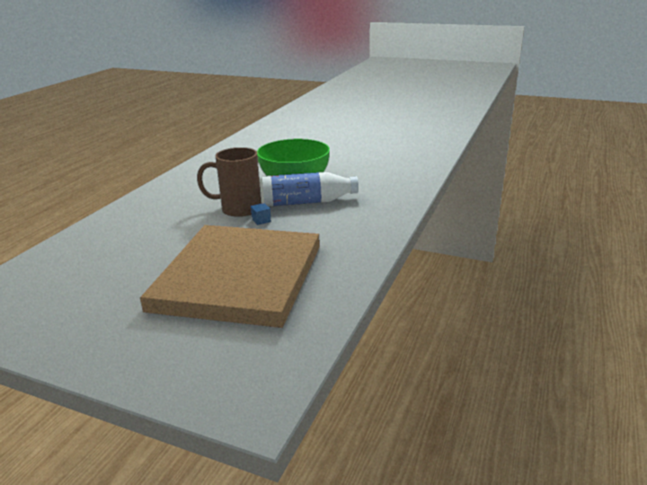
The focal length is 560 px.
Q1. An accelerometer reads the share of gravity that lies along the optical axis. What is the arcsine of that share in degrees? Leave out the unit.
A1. 28

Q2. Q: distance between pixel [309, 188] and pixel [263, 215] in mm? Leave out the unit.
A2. 99

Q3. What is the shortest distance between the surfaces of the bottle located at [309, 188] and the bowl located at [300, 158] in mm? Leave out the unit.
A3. 14

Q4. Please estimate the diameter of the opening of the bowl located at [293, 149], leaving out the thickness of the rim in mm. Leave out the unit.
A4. 135

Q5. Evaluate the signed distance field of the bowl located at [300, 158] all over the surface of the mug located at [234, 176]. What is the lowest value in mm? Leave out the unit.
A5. 45

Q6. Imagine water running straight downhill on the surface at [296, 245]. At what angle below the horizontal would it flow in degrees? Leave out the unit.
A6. 0

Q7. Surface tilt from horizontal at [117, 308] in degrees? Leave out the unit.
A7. 0

